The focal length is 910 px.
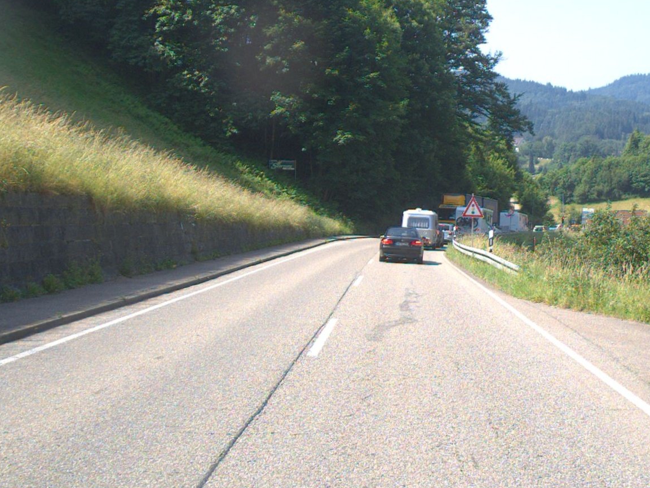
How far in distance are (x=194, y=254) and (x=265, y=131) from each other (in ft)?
157

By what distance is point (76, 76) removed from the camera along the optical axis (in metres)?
68.8

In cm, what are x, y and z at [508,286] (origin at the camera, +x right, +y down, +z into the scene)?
(425, 94, 2088)

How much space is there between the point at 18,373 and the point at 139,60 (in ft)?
210

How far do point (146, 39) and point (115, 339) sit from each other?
205 ft

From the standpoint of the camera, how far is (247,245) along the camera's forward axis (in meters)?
38.6

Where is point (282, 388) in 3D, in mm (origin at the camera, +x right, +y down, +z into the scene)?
(-384, 1258, 8410)

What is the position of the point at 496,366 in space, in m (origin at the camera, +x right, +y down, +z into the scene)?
(1.87, 1.27, 9.81)

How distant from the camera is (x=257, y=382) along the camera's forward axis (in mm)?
8791

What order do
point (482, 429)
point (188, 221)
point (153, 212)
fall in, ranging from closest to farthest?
point (482, 429), point (153, 212), point (188, 221)

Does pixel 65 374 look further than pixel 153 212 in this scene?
No

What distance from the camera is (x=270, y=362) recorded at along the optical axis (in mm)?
9922

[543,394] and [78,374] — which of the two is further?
[78,374]

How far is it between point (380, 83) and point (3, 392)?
2559 inches

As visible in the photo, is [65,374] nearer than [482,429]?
No

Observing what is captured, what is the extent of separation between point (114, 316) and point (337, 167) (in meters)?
58.3

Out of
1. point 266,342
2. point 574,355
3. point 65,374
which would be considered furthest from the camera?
point 266,342

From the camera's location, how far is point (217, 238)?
109ft

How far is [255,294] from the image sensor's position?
18.9 metres

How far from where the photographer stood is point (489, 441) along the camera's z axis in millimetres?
6331

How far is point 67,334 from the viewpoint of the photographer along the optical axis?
1221 centimetres

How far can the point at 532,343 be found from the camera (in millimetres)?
11673

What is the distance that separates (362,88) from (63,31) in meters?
25.3
